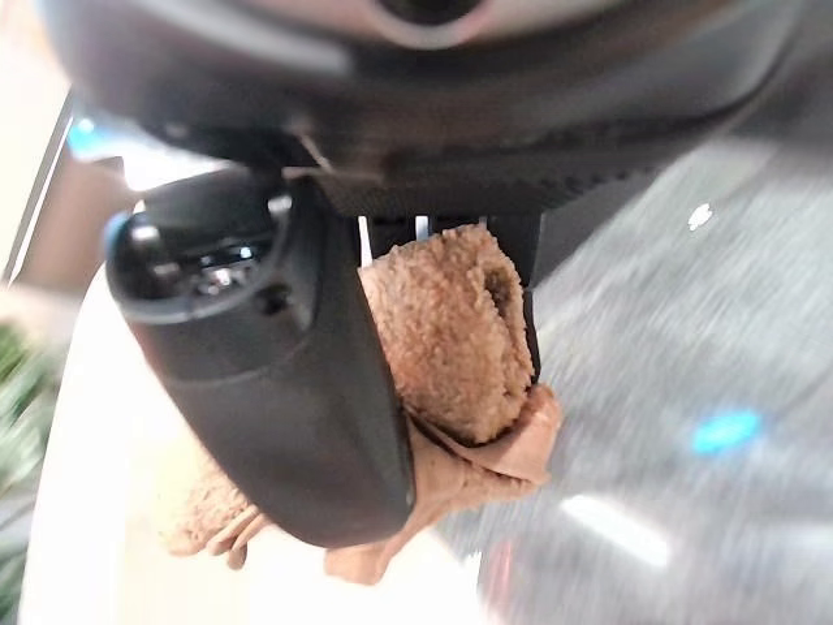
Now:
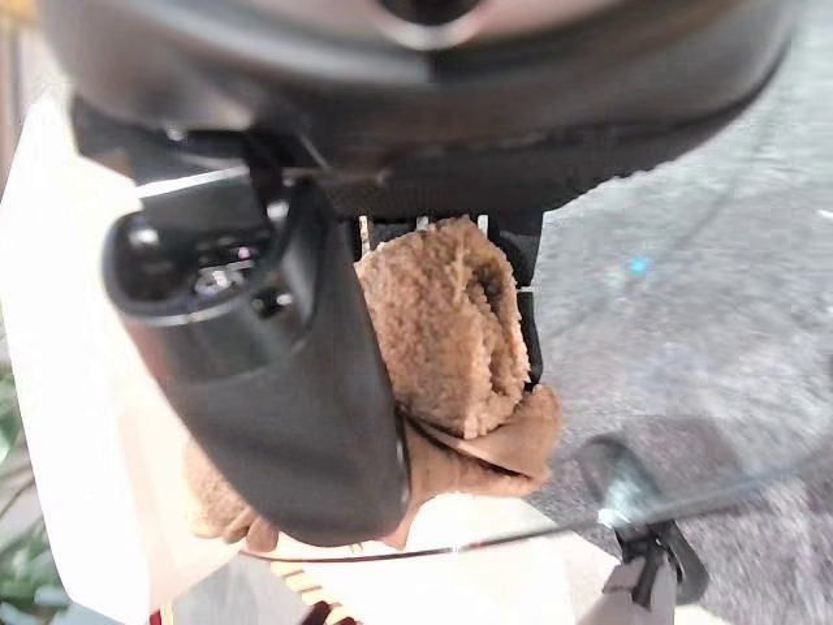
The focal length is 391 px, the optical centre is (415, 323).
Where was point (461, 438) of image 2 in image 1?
moved
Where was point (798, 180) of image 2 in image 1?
out of view
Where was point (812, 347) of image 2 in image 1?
out of view
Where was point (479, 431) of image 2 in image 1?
moved
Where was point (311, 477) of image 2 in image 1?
on the gripper
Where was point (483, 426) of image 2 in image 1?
moved
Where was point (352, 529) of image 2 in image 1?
on the gripper
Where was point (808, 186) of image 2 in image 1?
out of view
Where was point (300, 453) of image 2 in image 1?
on the gripper
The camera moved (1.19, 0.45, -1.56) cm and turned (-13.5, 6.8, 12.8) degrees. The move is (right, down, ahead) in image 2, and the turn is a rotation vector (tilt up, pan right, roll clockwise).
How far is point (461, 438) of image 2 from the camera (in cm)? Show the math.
In image 1: it moved, so can't triangulate
Estimated depth ≈ 10.0 cm
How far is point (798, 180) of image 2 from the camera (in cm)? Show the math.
In image 1: out of view, so can't triangulate
Estimated depth ≈ 36.2 cm
